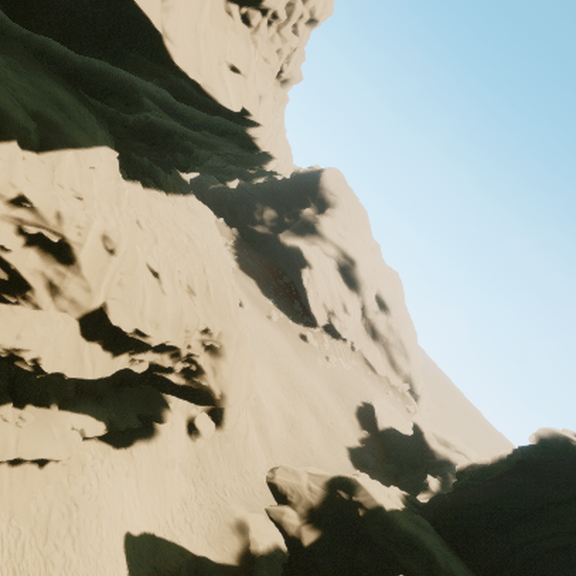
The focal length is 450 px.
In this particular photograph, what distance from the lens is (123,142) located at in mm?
29361

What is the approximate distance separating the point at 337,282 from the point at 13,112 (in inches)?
2216

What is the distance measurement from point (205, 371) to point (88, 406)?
5.13 m

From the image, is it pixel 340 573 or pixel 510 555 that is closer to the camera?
pixel 340 573

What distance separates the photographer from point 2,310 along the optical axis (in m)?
12.8

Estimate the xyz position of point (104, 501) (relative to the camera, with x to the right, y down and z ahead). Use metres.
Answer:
(-7.07, 8.06, 17.52)

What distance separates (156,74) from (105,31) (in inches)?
86.9

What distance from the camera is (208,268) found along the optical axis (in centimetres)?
2254

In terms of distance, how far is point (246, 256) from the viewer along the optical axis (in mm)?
64873

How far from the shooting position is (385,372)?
70.8 metres

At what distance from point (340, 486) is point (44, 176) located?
55.7ft

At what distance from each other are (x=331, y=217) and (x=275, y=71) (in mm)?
58622

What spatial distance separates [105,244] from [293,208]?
208 ft

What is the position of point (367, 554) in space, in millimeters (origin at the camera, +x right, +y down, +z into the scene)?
(2836, 9746, 17946)

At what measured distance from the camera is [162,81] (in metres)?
13.6

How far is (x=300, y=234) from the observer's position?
7109 centimetres

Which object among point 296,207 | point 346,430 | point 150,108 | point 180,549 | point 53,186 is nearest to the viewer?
point 53,186

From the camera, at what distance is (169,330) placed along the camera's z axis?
17282 mm

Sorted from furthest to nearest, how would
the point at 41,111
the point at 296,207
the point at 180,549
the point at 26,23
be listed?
the point at 296,207, the point at 180,549, the point at 41,111, the point at 26,23

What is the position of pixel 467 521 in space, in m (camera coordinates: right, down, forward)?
(7.57, 9.85, 20.92)

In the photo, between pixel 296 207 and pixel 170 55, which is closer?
pixel 170 55

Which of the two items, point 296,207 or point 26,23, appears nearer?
point 26,23

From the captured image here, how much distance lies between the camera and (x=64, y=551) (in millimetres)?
14881
